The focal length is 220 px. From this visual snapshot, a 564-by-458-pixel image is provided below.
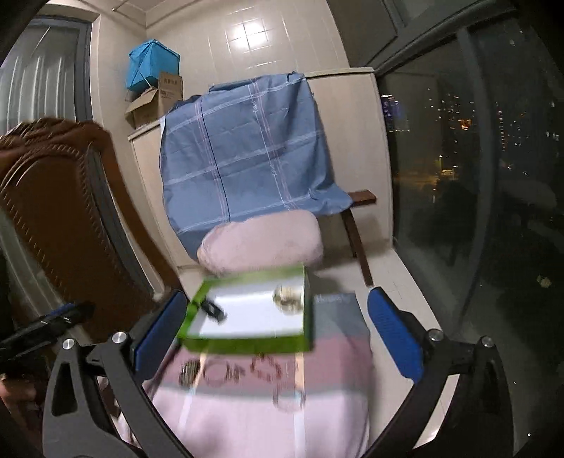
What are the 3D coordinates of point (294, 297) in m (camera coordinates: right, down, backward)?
(0.034, 0.149, -0.457)

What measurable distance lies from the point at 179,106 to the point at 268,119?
640 mm

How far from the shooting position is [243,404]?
10.88 inches

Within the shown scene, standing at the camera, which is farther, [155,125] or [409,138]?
[155,125]

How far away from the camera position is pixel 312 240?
62.7cm

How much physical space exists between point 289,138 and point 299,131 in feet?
0.221

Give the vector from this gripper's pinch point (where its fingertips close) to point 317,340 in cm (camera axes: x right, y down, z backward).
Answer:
(7.3, 17.8, -24.6)

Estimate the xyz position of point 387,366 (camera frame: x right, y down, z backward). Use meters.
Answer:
(0.407, 0.515, -0.617)

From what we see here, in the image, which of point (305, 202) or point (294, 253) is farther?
point (305, 202)

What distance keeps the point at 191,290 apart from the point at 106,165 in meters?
1.143

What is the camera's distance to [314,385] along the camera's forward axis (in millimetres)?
288

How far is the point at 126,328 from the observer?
13.05 inches

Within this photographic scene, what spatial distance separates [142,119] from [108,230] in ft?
2.557

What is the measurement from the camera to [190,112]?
1.032 meters

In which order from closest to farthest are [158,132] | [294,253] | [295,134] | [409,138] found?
[294,253], [409,138], [295,134], [158,132]

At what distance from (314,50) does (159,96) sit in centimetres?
114.3

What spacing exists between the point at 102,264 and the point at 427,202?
45.32 inches

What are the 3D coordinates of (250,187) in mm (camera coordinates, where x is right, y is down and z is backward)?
(-151, -222, -1154)

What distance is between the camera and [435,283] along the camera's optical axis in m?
0.785

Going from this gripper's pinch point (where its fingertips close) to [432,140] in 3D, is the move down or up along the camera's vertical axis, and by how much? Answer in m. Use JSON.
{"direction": "up", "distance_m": 0.388}

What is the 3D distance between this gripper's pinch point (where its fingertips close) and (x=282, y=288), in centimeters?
34.7

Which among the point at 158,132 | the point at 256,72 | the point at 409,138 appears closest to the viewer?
the point at 409,138

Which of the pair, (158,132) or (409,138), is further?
(158,132)

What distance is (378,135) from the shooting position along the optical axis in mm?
1026

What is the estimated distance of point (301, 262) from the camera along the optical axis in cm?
54.7

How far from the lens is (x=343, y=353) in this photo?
0.331 m

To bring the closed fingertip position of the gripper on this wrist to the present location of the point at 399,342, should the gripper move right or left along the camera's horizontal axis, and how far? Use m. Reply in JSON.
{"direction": "right", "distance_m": 0.050}
